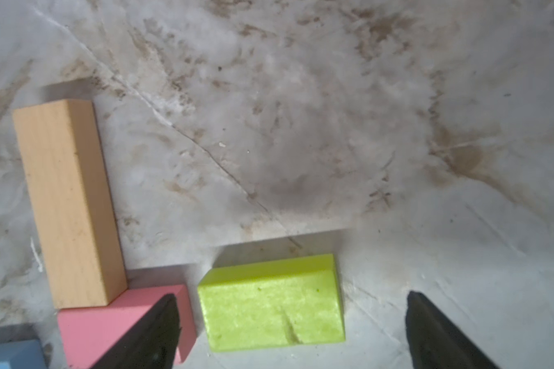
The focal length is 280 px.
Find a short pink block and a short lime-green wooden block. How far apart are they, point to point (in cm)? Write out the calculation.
Short pink block: at (110, 326), depth ≈ 12.7 cm
Short lime-green wooden block: at (273, 305), depth ≈ 11.5 cm
Difference in the image plane ≈ 7.8 cm
Depth difference = 12.7 − 11.5 = 1.2 cm
Distance = √(difference in the image plane² + depth difference²) = √(7.8² + 1.2²) = 7.9 cm
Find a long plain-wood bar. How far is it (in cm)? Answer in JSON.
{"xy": [67, 200], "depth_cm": 12.4}
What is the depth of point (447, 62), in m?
0.11
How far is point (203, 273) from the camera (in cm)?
13.5
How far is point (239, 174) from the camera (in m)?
0.13
